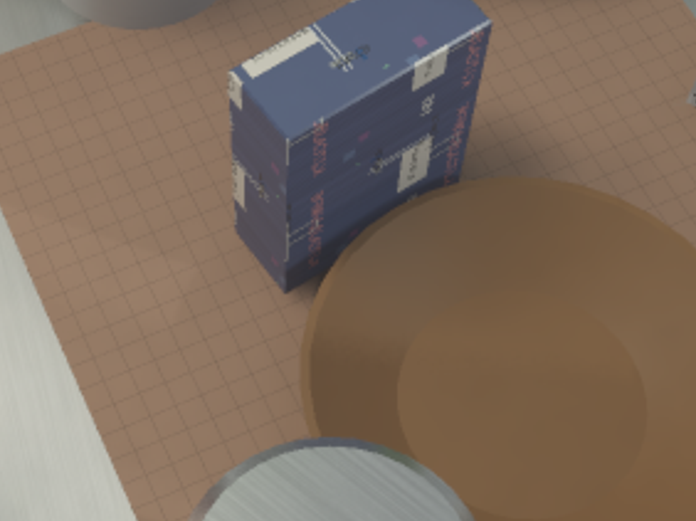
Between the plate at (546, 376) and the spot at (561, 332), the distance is 17 millimeters.
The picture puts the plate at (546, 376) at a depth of 464 millimeters.
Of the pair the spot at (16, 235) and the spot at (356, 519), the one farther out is the spot at (16, 235).
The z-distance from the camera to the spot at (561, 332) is 473 millimeters.
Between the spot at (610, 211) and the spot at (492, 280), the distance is 44 millimeters.
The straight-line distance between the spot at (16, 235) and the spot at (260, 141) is 112 millimeters.
